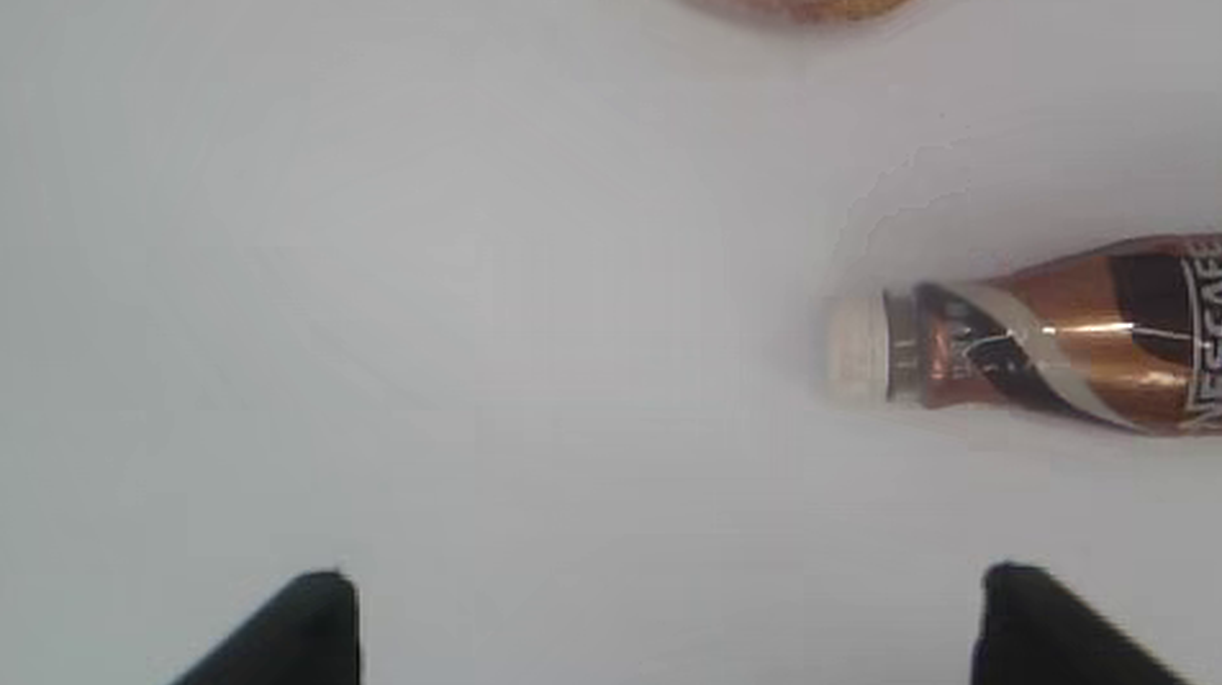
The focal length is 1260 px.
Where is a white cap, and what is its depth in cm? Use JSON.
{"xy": [858, 329], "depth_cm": 35.9}
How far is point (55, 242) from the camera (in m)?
0.408
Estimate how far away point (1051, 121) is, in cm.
39.8
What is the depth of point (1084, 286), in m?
0.351
